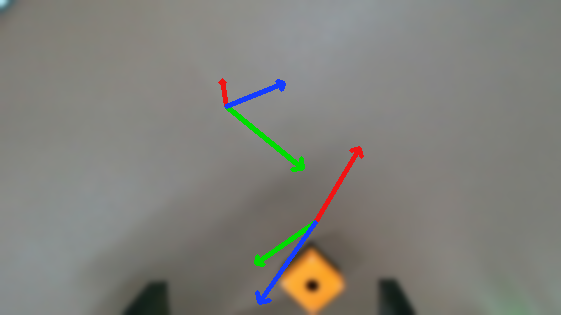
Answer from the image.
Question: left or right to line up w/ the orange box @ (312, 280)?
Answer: Right.

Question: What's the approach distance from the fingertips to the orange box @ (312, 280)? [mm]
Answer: 402 mm.

